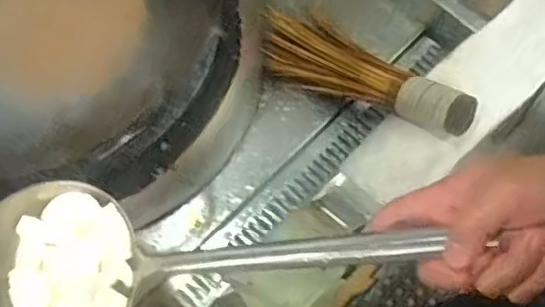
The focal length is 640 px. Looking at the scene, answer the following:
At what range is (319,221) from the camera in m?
0.672

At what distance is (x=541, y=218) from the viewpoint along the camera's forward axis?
1.295 ft

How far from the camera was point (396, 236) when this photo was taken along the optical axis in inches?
17.27

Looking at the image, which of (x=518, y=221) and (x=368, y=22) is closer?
(x=518, y=221)

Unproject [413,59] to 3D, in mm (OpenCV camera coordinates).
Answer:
(189, -127, 857)

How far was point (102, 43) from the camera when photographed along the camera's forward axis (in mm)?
703

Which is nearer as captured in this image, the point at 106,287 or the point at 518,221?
the point at 518,221

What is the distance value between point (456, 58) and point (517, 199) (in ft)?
1.263

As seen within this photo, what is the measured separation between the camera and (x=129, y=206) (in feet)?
2.601

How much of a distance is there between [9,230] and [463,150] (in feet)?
1.581

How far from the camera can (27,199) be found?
55.4 centimetres

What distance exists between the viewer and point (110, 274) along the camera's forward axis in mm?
536

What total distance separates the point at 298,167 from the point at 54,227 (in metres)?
0.339

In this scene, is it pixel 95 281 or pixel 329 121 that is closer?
pixel 95 281

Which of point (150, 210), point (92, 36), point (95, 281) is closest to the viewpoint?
point (95, 281)

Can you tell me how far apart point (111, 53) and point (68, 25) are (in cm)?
5.4

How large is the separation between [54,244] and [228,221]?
0.926 ft

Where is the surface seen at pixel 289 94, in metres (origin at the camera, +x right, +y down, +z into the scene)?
(0.022, -0.075, 0.819)

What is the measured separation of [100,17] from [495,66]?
45.6 centimetres

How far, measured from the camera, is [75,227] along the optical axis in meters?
0.548

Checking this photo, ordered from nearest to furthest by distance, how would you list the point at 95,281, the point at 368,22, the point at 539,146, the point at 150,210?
the point at 95,281
the point at 150,210
the point at 368,22
the point at 539,146

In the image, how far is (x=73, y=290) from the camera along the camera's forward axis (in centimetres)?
53.2

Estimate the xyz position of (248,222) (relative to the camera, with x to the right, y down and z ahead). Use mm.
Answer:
(-30, 85, 791)
